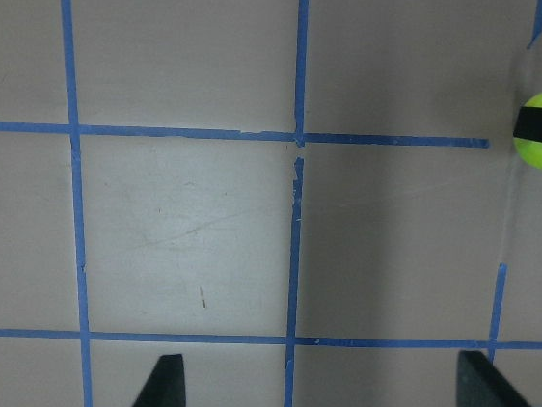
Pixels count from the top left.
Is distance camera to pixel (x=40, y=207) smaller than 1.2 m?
yes
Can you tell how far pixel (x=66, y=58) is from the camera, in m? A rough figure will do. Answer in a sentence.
Pixel (x=66, y=58) appears at a camera distance of 0.47 m.
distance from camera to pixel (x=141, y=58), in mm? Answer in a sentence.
Pixel (x=141, y=58) lies at roughly 467 mm from the camera.
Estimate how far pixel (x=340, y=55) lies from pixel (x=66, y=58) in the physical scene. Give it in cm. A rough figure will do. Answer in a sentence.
The real-world distance between pixel (x=66, y=58) and pixel (x=340, y=55) is approximately 29 cm.
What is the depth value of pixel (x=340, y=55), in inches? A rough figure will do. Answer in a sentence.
Seen from the camera, pixel (x=340, y=55) lies at a depth of 18 in.
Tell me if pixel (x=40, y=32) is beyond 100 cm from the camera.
no
